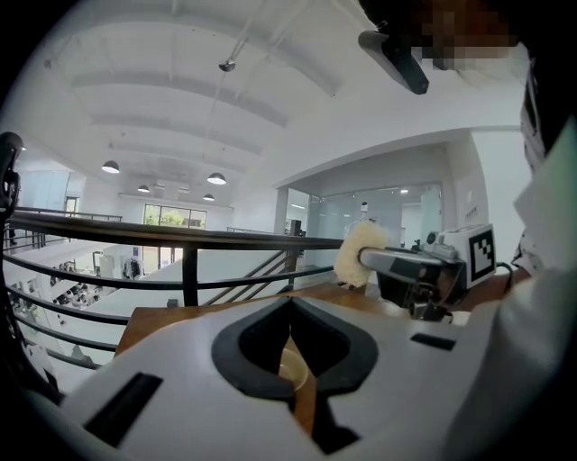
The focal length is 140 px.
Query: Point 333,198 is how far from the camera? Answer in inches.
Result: 176.8 in
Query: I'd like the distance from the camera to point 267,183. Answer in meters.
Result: 3.734 m
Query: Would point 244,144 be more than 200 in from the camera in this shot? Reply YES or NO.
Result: NO
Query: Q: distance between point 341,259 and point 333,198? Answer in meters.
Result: 4.681 m
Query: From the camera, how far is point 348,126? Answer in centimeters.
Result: 168.5 cm
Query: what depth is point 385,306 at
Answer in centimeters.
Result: 55.5 cm
